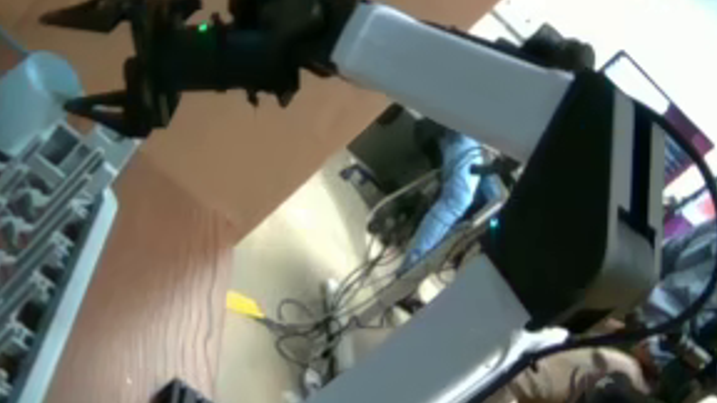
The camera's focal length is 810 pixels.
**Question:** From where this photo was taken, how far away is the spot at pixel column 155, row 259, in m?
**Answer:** 0.879 m

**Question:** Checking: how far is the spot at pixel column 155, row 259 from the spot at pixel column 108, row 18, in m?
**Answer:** 0.341 m

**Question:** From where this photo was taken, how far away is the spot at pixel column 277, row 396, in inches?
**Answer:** 102.3 in

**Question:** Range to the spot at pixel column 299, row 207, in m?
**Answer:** 3.713 m

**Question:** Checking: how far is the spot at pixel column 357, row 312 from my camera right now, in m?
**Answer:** 3.207 m

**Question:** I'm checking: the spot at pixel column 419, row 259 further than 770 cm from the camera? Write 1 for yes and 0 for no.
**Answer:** 0

